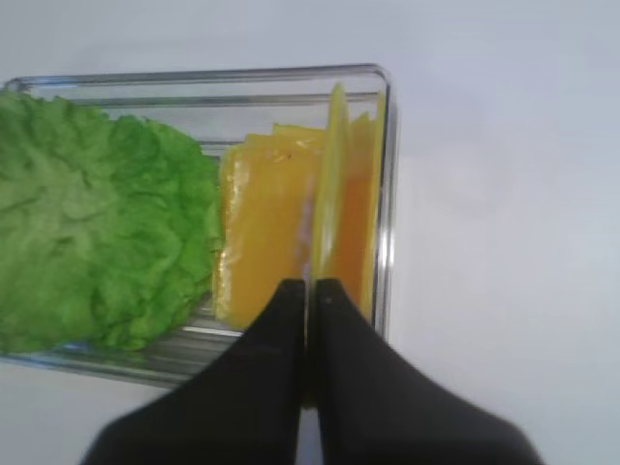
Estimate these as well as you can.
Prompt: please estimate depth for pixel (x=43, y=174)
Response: 9.2 inches.

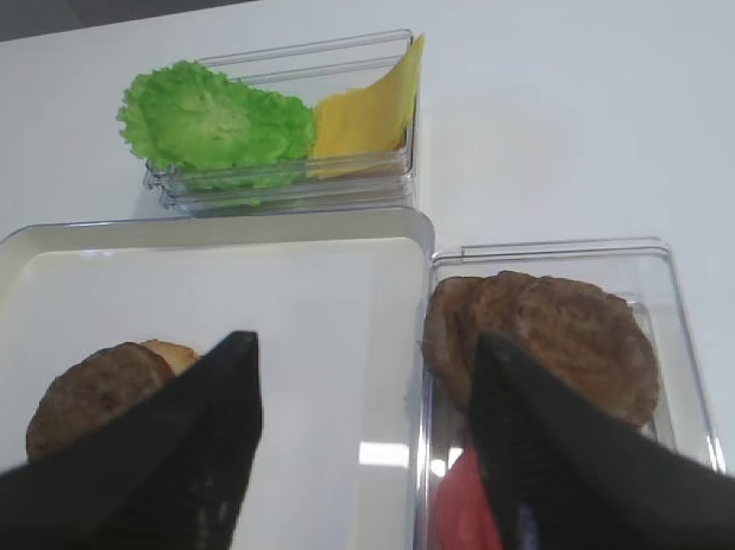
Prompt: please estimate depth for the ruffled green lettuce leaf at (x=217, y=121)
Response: 18.2 inches.

